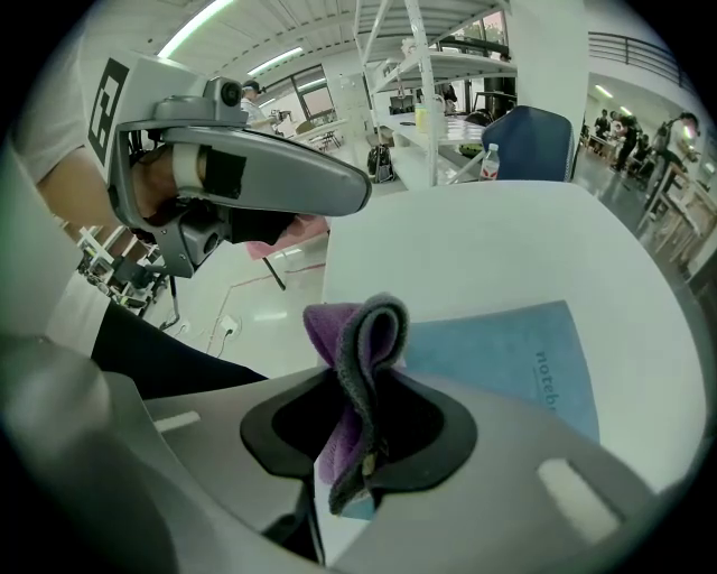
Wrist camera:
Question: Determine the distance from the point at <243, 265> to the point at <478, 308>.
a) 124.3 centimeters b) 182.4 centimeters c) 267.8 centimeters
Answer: b) 182.4 centimeters

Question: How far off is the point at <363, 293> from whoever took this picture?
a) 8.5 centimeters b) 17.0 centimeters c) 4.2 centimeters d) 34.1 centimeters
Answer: b) 17.0 centimeters

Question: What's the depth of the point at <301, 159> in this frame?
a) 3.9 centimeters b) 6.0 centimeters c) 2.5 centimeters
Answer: b) 6.0 centimeters

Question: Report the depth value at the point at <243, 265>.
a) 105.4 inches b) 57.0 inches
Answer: b) 57.0 inches

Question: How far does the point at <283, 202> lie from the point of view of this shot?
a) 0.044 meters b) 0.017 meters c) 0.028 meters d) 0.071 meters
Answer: d) 0.071 meters

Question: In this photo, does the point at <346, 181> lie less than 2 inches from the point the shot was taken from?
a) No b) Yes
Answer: a) No

